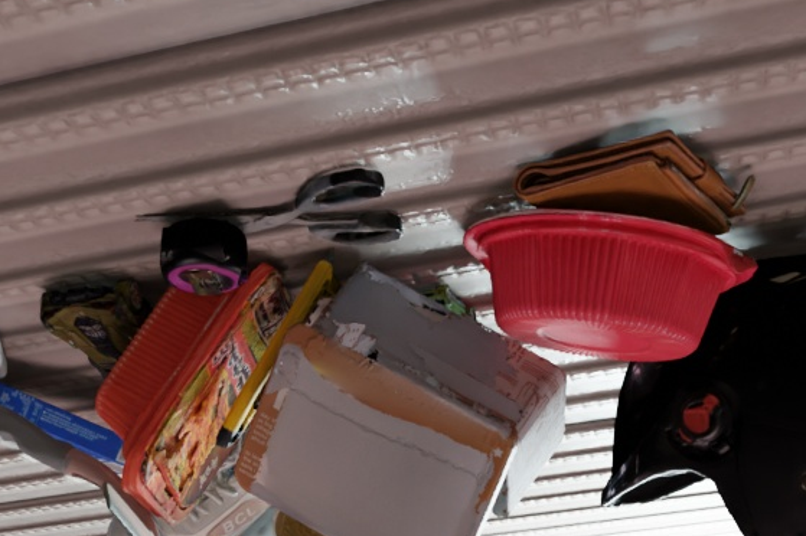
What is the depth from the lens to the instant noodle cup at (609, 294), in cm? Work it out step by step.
Edge pixels: (464, 235), (751, 278)
Physical span parallel to the image plane ~ 19.3 cm
Span in pixels = sqrt((751 - 464)**2 + (278 - 235)**2) = 290 px
Focal length ~ 1320 px
Distance from the camera = focal length * physical span / span in pixels = 1320 * 19.3 / 290 = 87.8 cm
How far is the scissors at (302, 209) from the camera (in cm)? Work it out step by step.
Edge pixels: (137, 217), (401, 217)
Physical span parallel to the image plane ~ 17.2 cm
Span in pixels = 401 - 137 = 264 px
Distance from the camera = focal length * physical span / span in pixels = 1320 * 17.2 / 264 = 86.0 cm
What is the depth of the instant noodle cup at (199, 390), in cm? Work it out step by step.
Edge pixels: (266, 263), (149, 512)
Physical span parallel to the image plane ~ 20.1 cm
Span in pixels = sqrt((266 - 149)**2 + (512 - 263)**2) = 275 px
Distance from the camera = focal length * physical span / span in pixels = 1320 * 20.1 / 275 = 96.5 cm
